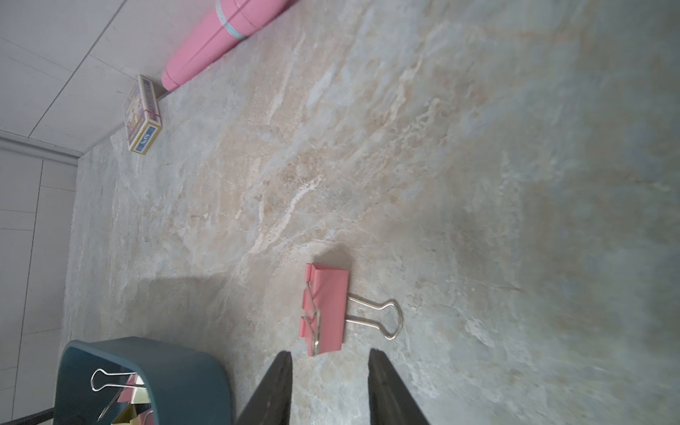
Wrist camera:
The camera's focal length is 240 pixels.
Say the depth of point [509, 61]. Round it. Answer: The camera sees point [509, 61] at a depth of 13 centimetres.
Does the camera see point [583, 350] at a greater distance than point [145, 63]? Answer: no
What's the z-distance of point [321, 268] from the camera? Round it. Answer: The estimated depth of point [321, 268] from the camera is 15 centimetres.
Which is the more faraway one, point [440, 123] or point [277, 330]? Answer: In terms of distance to the camera, between point [440, 123] and point [277, 330] the larger belongs to point [277, 330].
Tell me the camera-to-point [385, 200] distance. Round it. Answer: The camera sees point [385, 200] at a depth of 16 centimetres.
